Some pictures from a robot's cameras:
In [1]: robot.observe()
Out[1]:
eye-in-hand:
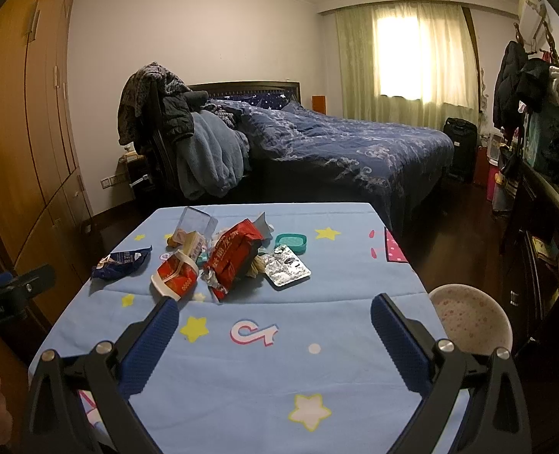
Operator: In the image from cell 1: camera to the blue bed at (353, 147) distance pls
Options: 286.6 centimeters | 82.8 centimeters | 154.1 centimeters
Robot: 82.8 centimeters
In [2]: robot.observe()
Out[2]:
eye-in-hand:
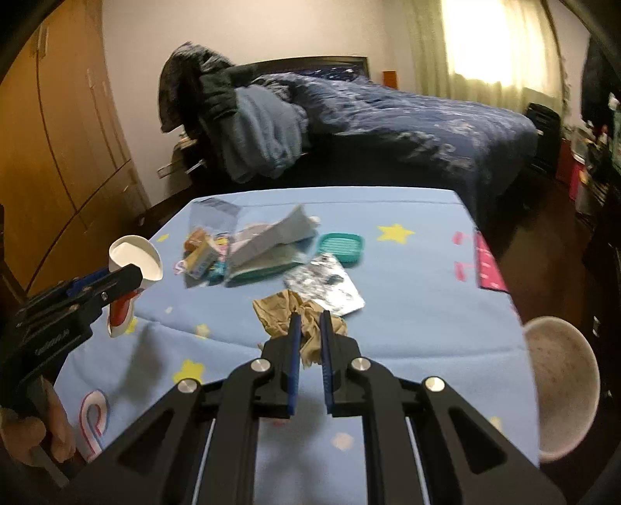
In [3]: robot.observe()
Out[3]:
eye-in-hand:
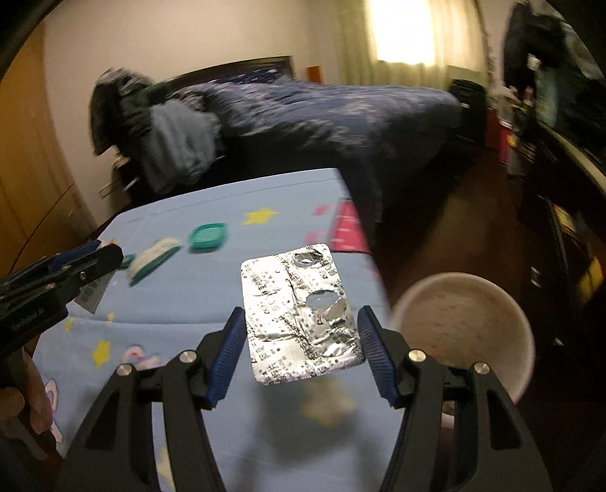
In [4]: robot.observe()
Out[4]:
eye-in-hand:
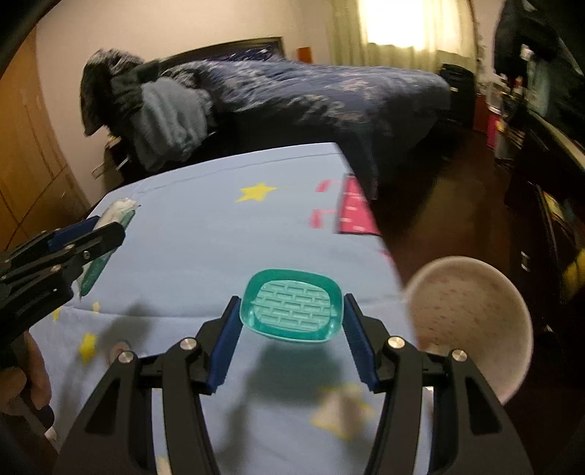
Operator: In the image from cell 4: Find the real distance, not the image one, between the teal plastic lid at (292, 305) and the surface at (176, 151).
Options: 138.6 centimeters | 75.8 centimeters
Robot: 75.8 centimeters
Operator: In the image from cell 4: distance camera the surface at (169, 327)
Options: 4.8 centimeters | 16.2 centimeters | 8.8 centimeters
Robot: 16.2 centimeters
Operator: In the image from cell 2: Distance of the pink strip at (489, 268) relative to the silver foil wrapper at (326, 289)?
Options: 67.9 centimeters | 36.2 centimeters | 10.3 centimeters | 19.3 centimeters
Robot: 19.3 centimeters
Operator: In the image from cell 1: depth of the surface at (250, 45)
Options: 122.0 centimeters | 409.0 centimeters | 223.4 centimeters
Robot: 223.4 centimeters
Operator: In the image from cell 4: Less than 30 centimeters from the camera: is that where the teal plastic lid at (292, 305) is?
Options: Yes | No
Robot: Yes
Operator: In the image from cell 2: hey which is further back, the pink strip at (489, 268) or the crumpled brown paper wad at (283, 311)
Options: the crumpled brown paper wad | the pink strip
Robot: the pink strip
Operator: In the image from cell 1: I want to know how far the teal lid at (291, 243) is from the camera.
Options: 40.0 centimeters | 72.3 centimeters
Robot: 40.0 centimeters
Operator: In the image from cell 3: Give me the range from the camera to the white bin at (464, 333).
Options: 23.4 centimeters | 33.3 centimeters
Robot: 33.3 centimeters
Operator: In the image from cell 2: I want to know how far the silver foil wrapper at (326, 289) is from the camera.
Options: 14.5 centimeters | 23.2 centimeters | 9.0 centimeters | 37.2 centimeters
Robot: 23.2 centimeters
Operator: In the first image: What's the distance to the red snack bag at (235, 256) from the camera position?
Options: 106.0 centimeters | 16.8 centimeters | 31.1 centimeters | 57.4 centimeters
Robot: 31.1 centimeters
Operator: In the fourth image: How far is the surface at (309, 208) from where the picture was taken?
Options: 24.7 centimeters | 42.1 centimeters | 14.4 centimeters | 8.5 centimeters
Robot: 24.7 centimeters
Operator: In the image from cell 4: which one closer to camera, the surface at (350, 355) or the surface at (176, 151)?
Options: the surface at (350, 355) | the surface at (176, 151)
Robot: the surface at (350, 355)
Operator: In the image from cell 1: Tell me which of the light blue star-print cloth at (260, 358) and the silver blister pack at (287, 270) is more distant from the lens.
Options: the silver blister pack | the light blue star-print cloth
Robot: the silver blister pack
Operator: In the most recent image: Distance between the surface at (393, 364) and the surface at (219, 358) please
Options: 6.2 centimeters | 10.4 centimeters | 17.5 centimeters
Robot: 6.2 centimeters
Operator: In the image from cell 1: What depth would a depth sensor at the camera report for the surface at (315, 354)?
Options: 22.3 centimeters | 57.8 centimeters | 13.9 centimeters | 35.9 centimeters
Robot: 22.3 centimeters
